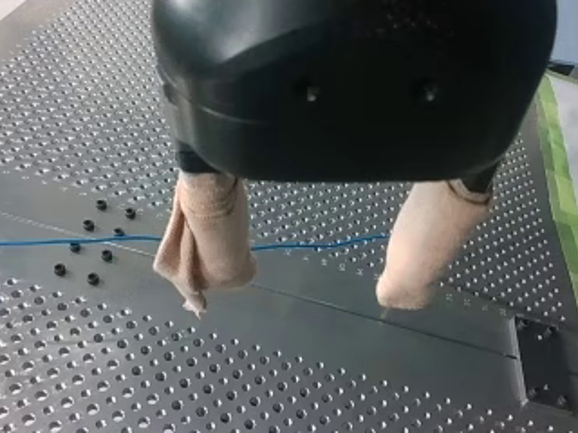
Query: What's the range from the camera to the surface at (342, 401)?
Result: Roughly 46.8 cm
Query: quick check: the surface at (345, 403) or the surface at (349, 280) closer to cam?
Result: The surface at (345, 403)
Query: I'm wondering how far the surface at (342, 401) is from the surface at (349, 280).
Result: Roughly 13.8 cm
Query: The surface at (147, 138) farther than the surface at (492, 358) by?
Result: Roughly 11.5 cm
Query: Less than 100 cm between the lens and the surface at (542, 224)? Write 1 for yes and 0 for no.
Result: 1
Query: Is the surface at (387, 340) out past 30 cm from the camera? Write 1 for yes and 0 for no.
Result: 1
